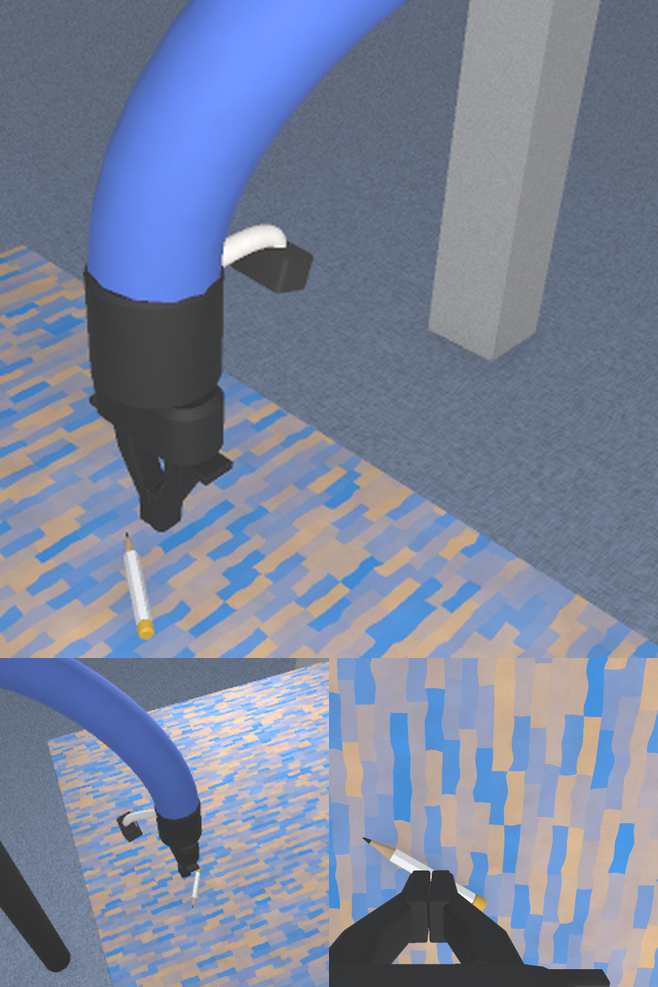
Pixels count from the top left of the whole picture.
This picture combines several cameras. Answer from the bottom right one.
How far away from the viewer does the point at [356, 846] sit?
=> 21.2 cm
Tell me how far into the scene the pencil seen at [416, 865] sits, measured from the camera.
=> 21.1 cm
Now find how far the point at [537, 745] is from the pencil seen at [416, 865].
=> 10.5 cm
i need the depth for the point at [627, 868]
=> 23.4 cm
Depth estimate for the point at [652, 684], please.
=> 20.3 cm
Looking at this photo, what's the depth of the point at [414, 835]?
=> 21.4 cm
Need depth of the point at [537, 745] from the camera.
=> 20.6 cm
